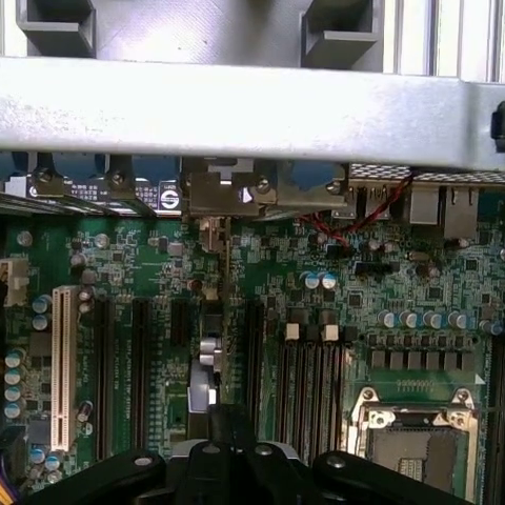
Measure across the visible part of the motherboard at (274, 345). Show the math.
True span ≈ 27.3 cm
Edge pixels: (7, 342), (491, 348)
Apparent span = √((491 − 7)² + (348 − 342)²) = 484 px
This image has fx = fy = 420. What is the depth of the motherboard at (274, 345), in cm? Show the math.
Distance from the camera = focal length × true span ÷ apparent span = 420 × 27.3 ÷ 484 = 23.7 cm
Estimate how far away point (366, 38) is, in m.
0.20
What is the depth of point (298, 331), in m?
0.21
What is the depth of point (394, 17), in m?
0.25
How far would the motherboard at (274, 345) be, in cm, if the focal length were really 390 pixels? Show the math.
Distance from the camera = focal length × true span ÷ apparent span = 390 × 27.3 ÷ 484 = 22.0 cm
